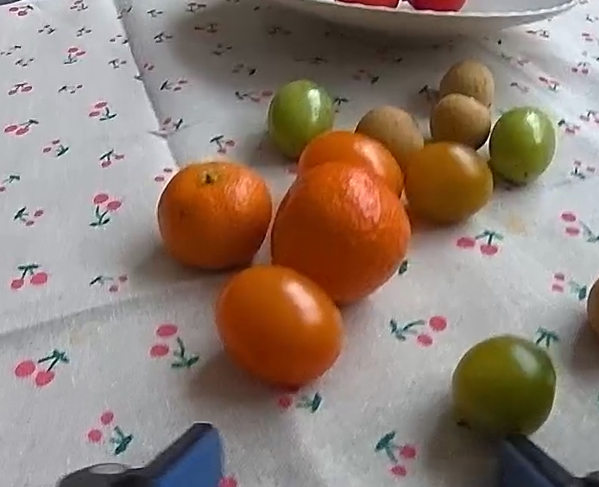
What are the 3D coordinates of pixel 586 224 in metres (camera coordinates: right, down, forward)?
(0.108, -0.008, 0.227)

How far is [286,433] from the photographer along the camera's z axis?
16.5 centimetres

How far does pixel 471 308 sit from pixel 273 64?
186mm

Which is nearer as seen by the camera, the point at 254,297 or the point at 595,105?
the point at 254,297

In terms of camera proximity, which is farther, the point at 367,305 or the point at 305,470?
the point at 367,305

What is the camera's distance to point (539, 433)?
0.526ft

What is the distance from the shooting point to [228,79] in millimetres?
313

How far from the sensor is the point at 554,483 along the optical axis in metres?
0.10

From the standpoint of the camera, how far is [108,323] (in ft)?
0.64

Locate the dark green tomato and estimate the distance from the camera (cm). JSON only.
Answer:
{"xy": [502, 386], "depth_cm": 14.9}

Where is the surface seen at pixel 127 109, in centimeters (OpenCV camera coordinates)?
(-8.3, -6.5, 29.6)

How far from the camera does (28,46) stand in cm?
36.8

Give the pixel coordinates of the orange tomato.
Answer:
[351, 159]

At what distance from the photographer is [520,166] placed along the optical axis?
0.24m

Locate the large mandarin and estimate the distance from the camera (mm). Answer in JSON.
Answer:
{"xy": [341, 232], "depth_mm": 179}

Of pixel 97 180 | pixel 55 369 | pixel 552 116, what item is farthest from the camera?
pixel 552 116

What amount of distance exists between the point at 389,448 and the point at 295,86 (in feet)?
0.51

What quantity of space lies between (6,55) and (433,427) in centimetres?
33.7

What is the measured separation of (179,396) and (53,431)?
0.124 ft

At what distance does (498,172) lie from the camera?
244mm
